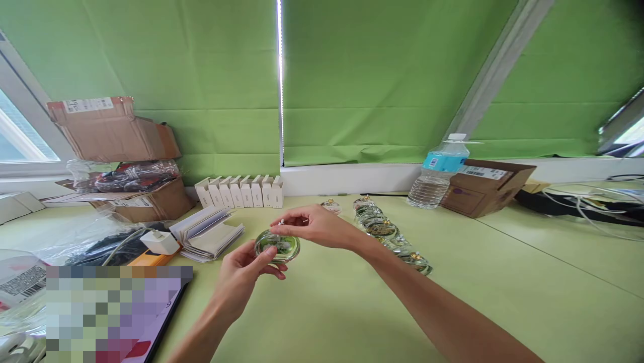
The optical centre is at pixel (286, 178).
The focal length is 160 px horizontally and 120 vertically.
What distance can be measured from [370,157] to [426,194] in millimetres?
272

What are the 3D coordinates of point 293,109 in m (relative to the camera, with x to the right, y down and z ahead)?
(0.027, -0.354, 0.612)

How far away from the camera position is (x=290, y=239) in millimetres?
262

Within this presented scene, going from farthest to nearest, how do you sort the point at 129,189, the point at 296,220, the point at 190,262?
the point at 129,189, the point at 190,262, the point at 296,220

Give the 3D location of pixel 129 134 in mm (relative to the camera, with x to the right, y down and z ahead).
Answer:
(-422, -156, 424)

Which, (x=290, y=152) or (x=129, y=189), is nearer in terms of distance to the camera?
(x=129, y=189)

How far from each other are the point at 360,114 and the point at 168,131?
69.0 cm

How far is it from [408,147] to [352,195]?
0.397 m

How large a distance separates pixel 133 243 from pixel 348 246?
1.575 ft

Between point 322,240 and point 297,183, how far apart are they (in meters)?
0.411

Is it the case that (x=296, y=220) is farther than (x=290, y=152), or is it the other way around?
(x=290, y=152)

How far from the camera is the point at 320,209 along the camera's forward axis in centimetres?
22.2

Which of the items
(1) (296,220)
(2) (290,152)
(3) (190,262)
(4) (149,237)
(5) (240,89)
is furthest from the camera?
(2) (290,152)

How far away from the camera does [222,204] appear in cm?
55.7

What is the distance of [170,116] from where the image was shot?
1.754 ft

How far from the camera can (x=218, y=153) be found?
1.883 ft

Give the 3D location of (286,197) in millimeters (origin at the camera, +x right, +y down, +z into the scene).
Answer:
(0, 105, 639)

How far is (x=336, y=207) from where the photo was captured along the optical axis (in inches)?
19.39

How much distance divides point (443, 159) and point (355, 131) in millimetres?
310

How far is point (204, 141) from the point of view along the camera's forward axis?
0.560m

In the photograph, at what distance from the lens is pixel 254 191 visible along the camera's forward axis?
0.536 m

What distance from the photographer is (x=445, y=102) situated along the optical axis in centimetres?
61.3

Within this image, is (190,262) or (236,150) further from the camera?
(236,150)
